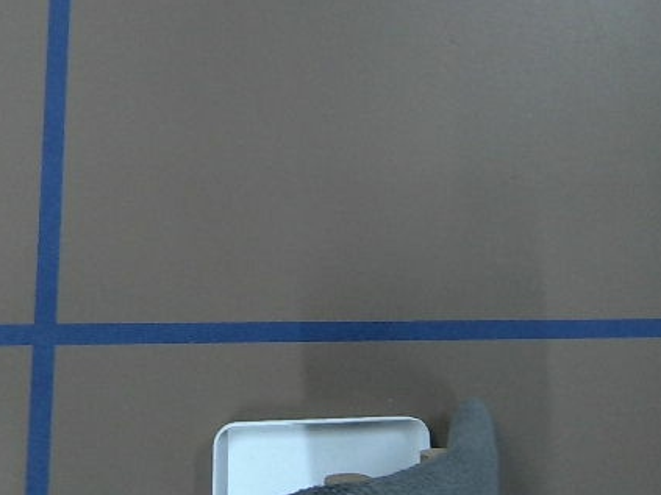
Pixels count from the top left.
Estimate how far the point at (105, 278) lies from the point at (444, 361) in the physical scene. About 0.173 m.
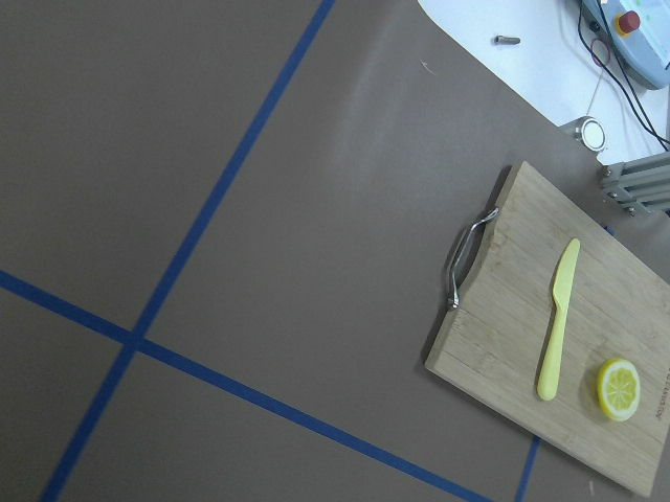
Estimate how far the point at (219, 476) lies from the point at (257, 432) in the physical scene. About 0.042 m.
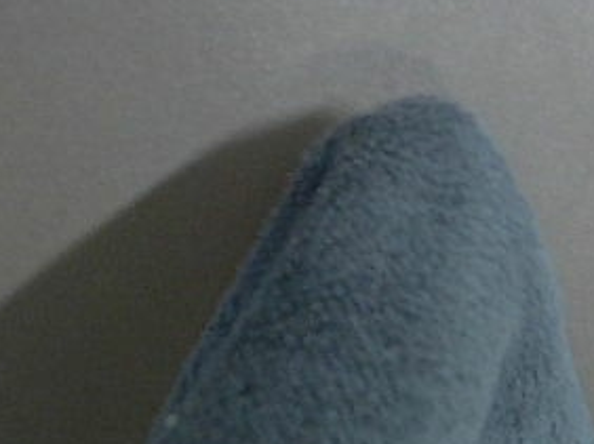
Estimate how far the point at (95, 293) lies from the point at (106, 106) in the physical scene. About 0.031 m.
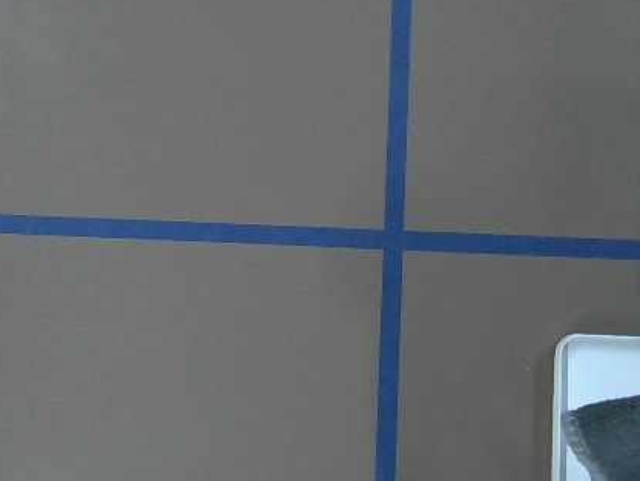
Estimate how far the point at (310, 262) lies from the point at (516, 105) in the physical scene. About 0.129 m.
